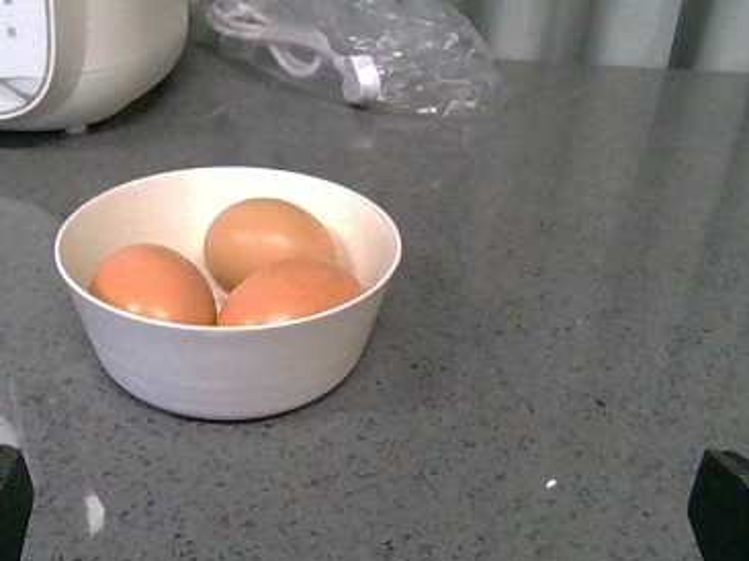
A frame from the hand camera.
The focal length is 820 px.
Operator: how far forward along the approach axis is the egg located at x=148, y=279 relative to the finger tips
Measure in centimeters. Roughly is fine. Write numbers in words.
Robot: sixteen centimetres
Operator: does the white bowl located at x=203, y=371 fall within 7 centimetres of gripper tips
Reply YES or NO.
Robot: NO
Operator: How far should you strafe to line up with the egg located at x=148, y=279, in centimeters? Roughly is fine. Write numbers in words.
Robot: five centimetres left
